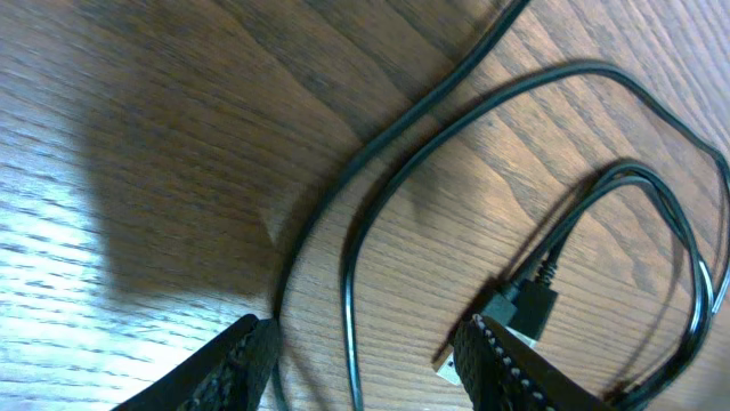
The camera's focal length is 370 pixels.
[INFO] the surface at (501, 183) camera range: 13.4 cm
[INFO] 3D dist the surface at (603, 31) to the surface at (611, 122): 3.7 cm
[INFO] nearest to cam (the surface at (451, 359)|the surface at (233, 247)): The surface at (233, 247)
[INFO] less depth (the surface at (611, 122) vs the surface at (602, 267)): The surface at (611, 122)
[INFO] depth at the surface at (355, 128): 10.5 cm
